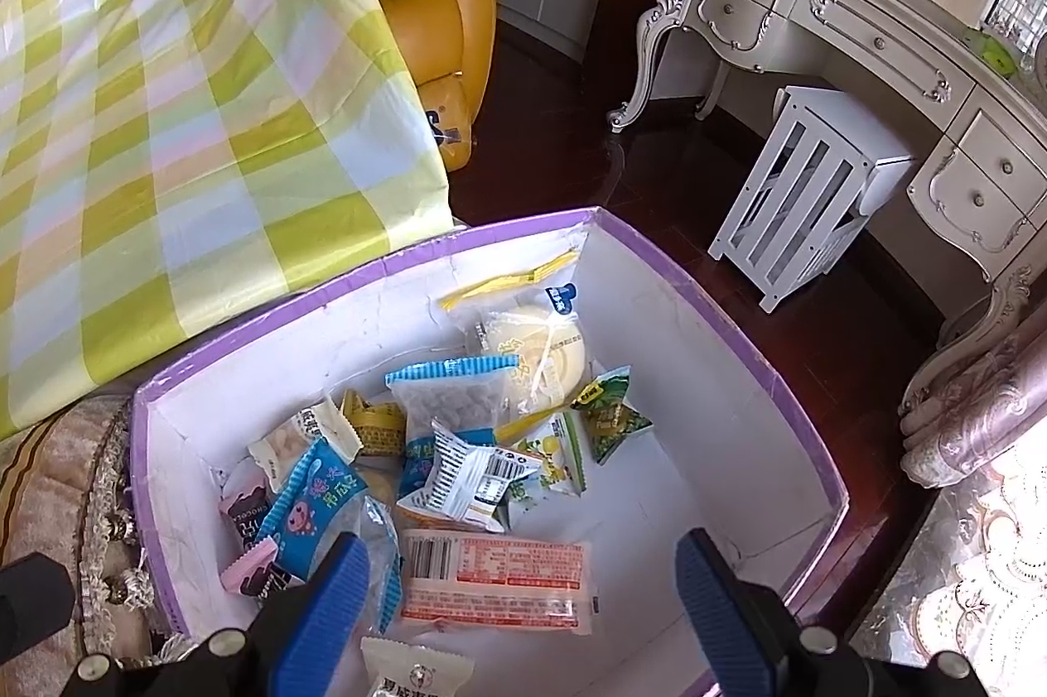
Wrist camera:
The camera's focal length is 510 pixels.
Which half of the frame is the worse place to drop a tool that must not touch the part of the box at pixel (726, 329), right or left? right
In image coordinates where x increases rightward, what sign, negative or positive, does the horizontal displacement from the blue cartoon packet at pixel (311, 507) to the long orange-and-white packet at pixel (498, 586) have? positive
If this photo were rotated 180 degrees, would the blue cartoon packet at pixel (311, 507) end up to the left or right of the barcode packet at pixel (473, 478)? right
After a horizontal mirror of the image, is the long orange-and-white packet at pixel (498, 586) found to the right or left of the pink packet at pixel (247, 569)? left
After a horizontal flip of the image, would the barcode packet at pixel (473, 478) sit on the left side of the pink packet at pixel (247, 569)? yes
